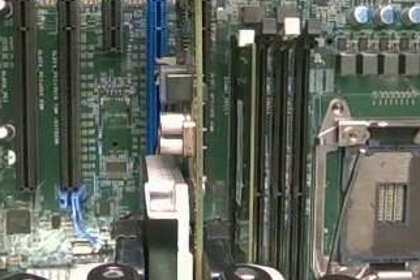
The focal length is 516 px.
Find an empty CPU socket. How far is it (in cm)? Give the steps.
Position in the image: (388, 199)
Opposite edges: (389, 269), (391, 114)
Size in the image = sqrt((391 - 389)**2 + (269 - 114)**2) = 155 px
Physical size ~ 7.8 cm
Distance from the camera = focal length * physical size / size in the image = 516 * 7.8 / 155 = 26.0 cm
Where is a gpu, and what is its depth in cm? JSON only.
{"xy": [169, 204], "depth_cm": 13.6}
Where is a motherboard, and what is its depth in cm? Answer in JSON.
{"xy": [60, 114], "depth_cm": 24.3}
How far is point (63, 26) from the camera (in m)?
0.235
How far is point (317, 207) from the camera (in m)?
0.250
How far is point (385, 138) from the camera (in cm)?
24.8
